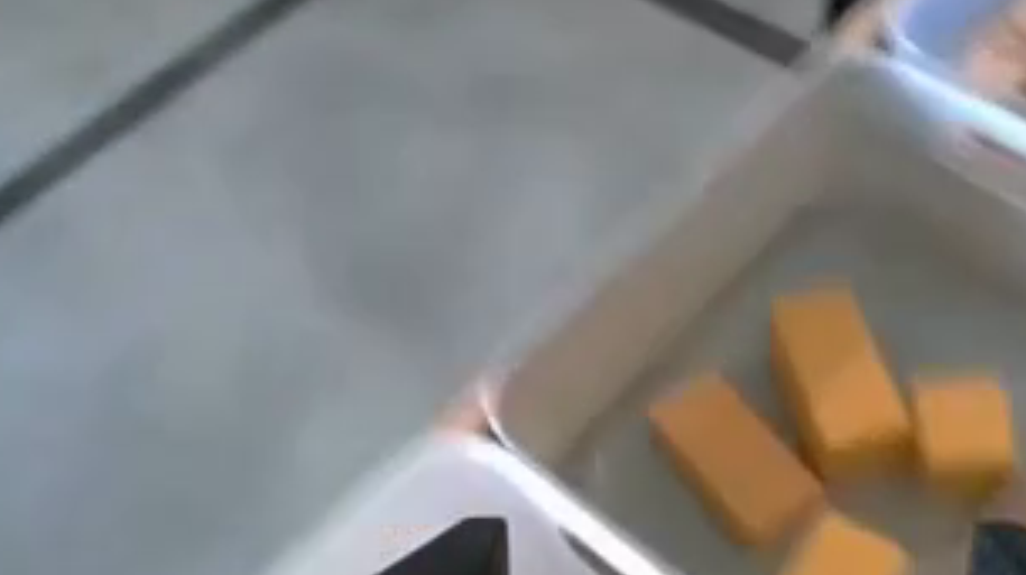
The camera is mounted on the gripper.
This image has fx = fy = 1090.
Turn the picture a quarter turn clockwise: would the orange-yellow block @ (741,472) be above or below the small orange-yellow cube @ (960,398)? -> above
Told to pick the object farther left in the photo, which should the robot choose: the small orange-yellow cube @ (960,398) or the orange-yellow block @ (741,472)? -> the orange-yellow block
